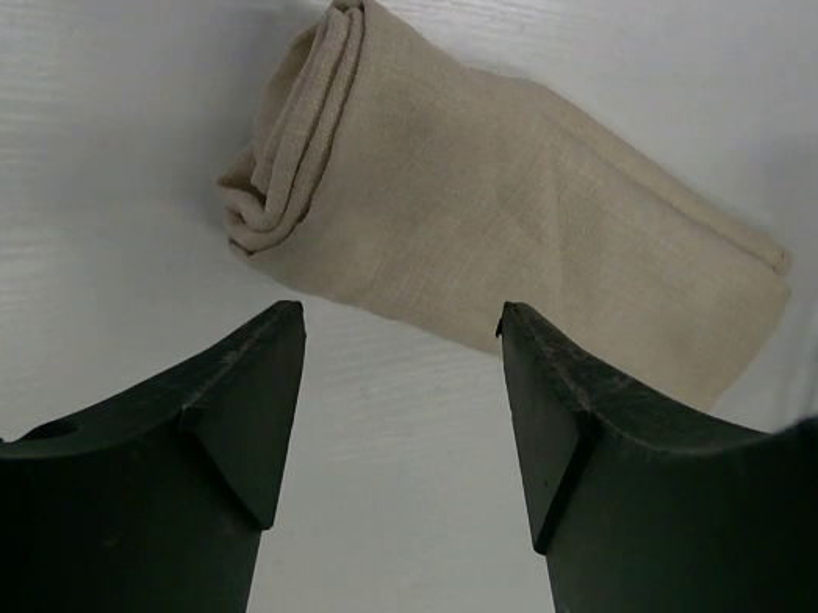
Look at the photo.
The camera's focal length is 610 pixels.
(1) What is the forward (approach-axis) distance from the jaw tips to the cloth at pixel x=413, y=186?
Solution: Roughly 5 cm
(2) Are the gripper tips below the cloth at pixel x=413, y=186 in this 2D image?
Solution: Yes
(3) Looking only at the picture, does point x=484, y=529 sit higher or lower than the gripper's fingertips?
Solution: Lower
